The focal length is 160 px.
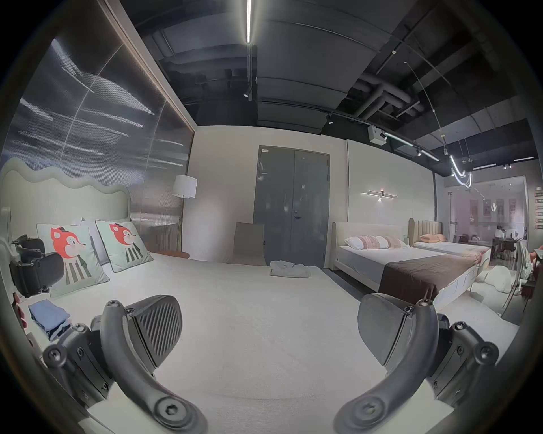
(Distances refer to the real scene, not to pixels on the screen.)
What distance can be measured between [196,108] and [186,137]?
3.142 feet

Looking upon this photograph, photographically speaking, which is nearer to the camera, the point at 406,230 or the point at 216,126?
the point at 216,126

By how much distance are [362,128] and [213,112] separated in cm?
354.6

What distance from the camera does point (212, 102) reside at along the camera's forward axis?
9.388 ft

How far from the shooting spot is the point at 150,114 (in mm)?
1392

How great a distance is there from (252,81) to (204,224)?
2.51m

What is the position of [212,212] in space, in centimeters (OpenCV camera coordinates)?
(-108.2, -9.8, 283.3)

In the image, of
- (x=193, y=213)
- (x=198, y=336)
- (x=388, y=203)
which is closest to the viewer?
(x=198, y=336)

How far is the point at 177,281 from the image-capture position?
81.5cm

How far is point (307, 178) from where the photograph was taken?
3.04 meters

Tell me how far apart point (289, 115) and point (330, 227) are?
229.6 cm

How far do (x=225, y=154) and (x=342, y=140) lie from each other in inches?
100.43

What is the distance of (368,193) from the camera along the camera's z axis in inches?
122.33

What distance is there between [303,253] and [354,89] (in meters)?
3.62

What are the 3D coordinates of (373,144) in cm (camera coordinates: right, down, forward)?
(252.0, -182.0, 320.4)

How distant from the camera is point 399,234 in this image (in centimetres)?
296.1

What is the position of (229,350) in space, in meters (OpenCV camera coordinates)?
(-0.130, 0.409, 0.373)

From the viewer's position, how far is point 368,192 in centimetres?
310.7

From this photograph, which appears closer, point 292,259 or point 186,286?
point 186,286

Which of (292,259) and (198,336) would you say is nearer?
(198,336)

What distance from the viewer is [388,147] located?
3.24 meters

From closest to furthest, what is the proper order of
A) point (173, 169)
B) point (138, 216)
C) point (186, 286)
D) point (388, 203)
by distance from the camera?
point (186, 286), point (138, 216), point (173, 169), point (388, 203)

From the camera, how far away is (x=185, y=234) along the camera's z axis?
275.0 cm
